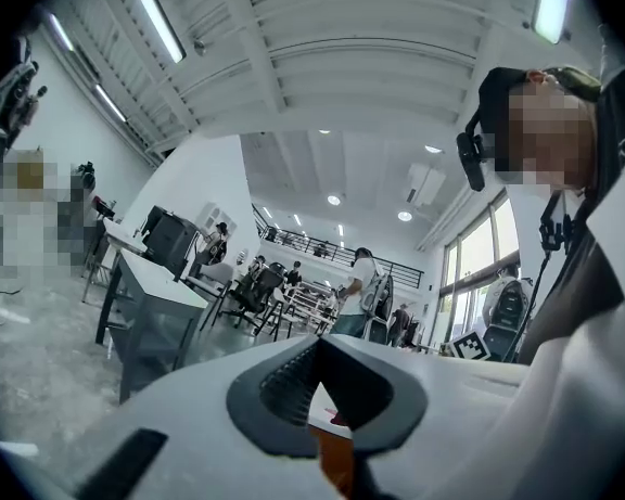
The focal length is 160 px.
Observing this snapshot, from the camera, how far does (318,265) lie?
6.84 meters

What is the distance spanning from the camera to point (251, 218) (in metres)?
5.40

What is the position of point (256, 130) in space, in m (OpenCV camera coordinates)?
(-0.734, -1.564, 1.835)

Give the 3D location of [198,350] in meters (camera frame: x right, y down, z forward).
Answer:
(-0.978, 0.847, 1.097)

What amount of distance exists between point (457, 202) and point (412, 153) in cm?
189.0

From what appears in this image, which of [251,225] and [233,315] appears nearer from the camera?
[233,315]

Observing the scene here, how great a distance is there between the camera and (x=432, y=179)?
13.070 feet

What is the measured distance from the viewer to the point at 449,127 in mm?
1022

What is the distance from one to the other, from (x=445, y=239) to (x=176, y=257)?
7.44m

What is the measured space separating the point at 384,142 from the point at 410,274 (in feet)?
16.58

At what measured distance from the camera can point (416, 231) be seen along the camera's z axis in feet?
20.49

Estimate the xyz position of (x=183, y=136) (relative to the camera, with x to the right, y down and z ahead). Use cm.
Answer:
(-266.7, -238.0, 252.8)

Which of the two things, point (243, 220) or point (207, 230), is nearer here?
point (207, 230)

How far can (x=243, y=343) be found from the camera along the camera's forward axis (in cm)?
174.7

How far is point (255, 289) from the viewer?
8.062 ft

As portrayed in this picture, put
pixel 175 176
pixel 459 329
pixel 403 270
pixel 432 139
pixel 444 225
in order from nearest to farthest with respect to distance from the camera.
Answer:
pixel 432 139 → pixel 175 176 → pixel 459 329 → pixel 444 225 → pixel 403 270

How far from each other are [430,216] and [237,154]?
21.604 feet

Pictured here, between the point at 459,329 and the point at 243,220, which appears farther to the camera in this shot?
the point at 243,220

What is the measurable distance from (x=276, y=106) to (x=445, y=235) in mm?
6234

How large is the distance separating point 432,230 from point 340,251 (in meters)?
3.77

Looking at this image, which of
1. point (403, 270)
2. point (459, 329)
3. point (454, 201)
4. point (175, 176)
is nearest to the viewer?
point (175, 176)

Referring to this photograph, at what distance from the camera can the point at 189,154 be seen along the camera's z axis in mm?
2224

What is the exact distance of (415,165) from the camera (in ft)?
12.89
